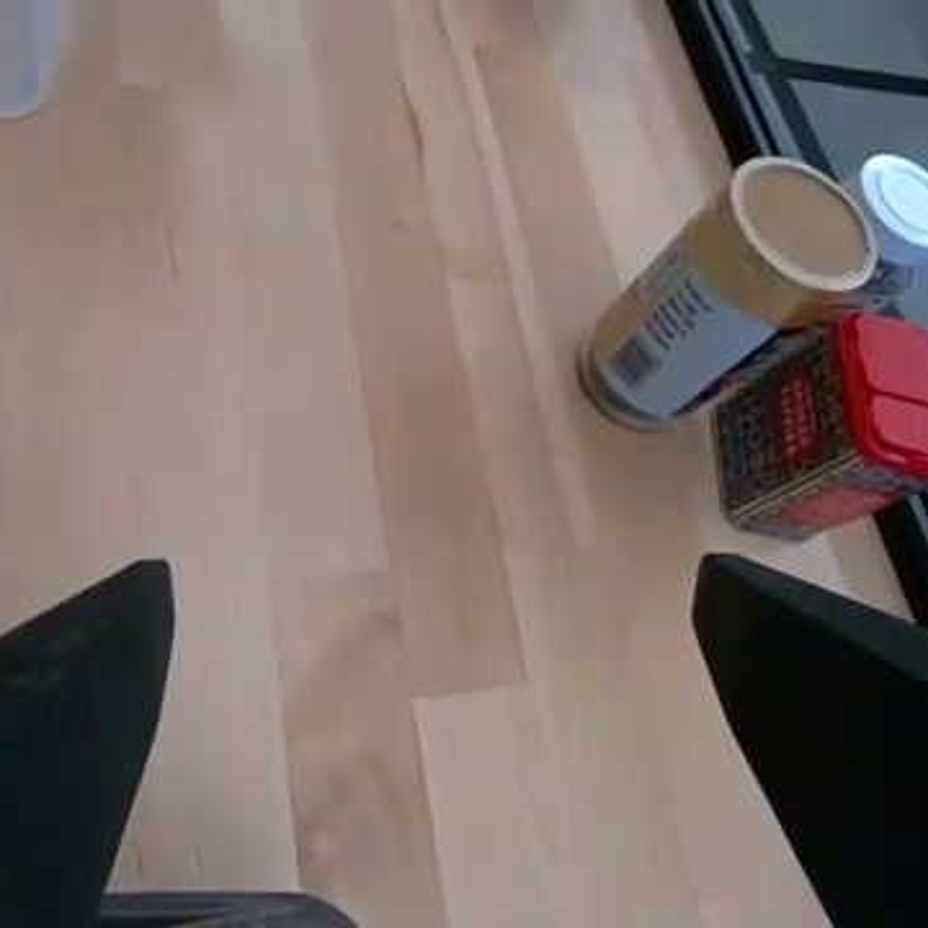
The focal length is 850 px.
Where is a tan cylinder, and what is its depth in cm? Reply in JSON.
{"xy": [756, 271], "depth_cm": 28.5}
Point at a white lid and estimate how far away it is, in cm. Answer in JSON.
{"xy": [906, 202], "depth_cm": 32.1}
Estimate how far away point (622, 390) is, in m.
0.360
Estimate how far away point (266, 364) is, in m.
0.344
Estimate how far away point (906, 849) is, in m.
0.072
